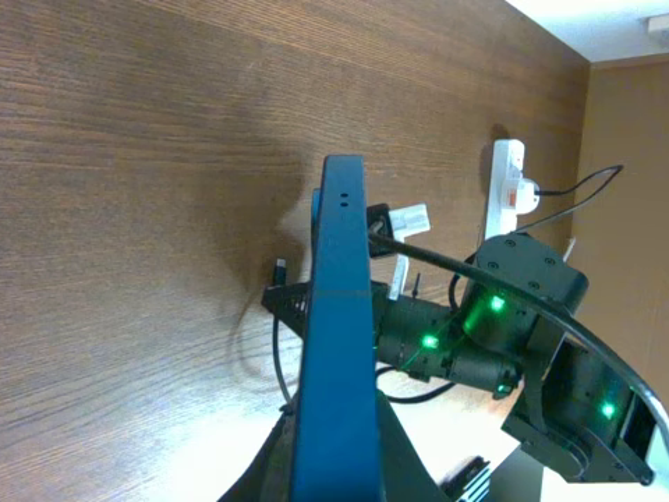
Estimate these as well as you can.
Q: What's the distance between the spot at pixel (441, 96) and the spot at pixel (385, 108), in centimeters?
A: 11.1
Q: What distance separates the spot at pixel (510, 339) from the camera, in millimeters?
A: 291
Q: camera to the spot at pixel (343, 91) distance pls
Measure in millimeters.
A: 433
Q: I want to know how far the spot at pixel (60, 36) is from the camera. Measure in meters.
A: 0.268
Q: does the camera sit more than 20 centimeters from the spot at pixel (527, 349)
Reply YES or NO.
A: YES
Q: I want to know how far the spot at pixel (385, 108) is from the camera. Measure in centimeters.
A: 47.9
